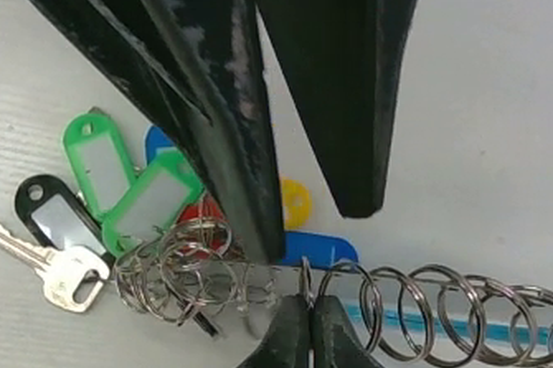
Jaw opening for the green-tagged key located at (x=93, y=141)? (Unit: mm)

about 23 mm

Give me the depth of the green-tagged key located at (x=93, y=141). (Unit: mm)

about 258 mm

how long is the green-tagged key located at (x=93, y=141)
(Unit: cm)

about 3.7 cm

